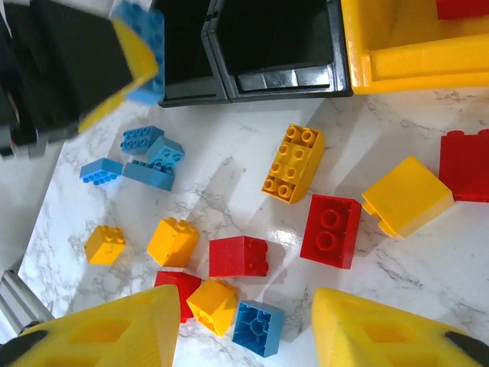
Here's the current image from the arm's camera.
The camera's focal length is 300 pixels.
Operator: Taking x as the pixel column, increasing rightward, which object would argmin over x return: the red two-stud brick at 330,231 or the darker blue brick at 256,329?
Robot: the darker blue brick
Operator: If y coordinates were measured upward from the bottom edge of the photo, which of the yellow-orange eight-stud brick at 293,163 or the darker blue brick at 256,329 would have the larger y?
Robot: the yellow-orange eight-stud brick
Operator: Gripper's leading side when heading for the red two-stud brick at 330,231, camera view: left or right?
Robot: right
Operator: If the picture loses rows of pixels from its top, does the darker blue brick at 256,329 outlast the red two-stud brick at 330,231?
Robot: yes
